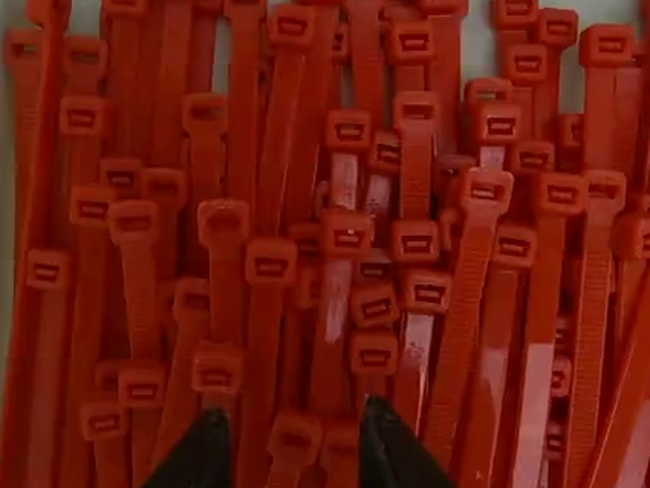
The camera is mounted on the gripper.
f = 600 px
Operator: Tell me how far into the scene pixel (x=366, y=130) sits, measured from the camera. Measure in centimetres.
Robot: 12.0 cm
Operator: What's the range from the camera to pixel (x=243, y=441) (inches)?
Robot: 4.6 in
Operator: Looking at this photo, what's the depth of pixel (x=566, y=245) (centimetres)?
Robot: 12.4 cm
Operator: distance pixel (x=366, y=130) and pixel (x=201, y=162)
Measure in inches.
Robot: 1.3 in
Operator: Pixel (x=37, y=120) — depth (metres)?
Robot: 0.117 m
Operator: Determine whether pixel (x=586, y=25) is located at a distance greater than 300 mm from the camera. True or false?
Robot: false
